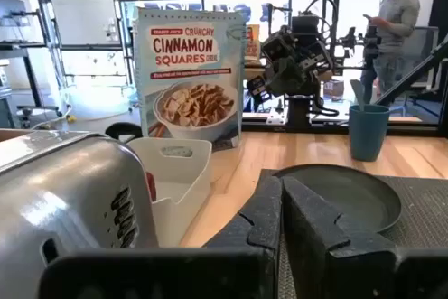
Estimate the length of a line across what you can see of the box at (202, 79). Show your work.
True span ≈ 21.4 cm
Edges: (135, 76), (241, 81)
Span in the image = √((241 - 135)² + (81 - 76)²) = 106 px
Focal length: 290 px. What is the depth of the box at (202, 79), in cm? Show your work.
Distance = focal length × true span / span in the image = 290 × 21.4 / 106 = 58.5 cm
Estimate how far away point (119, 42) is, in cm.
481.9
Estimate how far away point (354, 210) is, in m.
0.42
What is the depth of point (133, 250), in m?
0.04
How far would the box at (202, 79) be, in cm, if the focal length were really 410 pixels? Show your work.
Distance = focal length × true span / span in the image = 410 × 21.4 / 106 = 82.8 cm
